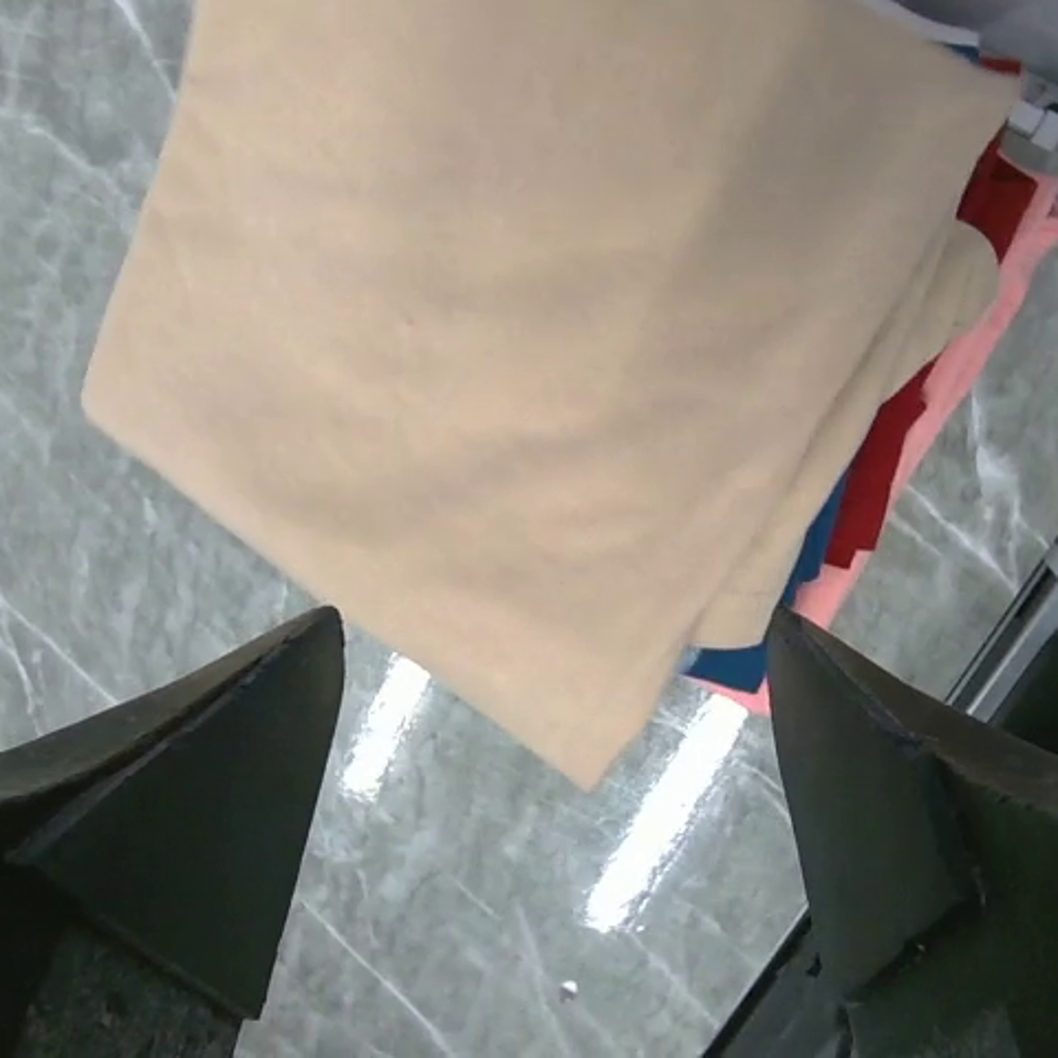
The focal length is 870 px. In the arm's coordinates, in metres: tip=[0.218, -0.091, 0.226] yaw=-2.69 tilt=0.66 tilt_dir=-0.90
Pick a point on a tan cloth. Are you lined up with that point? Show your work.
Tan cloth: pixel (508, 292)
Going straight down, the gripper lands at: (629, 503)
Offset right in the picture ~ -0.037 m
Offset up in the picture ~ 0.060 m
Picture right, in the arm's axes = (cos(yaw), sin(yaw)) = (cos(-2.69), sin(-2.69)) = (-0.900, -0.436)
Picture up, in the arm's axes = (-sin(yaw), cos(yaw)) = (0.436, -0.900)
Move = offset right * picture right + offset up * picture up = -0.037 * (-0.900, -0.436) + 0.060 * (0.436, -0.900) = (0.059, -0.038) m
New position = tip + move = (0.218, -0.091) + (0.059, -0.038) = (0.277, -0.129) m
Length of the move = sqrt(0.059**2 + (-0.038)**2) = 0.070 m
Lined up (within 0.02 m)? 0.070 >= 0.02, so no
